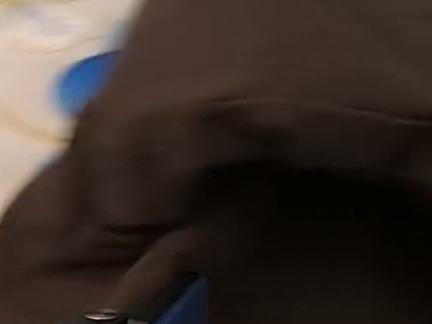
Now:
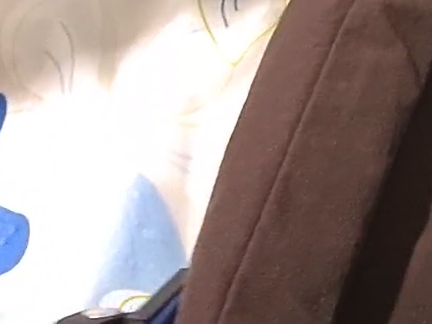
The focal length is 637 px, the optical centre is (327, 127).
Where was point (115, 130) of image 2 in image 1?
out of view
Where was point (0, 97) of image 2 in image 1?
out of view
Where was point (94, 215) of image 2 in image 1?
out of view
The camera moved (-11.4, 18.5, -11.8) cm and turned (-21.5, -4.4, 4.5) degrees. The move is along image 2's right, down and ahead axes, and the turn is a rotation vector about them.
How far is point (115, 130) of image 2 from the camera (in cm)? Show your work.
In image 1: out of view, so can't triangulate
Depth by eye ≈ 17.0 cm
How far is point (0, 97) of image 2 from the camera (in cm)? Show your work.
In image 1: out of view, so can't triangulate
Depth by eye ≈ 16.4 cm
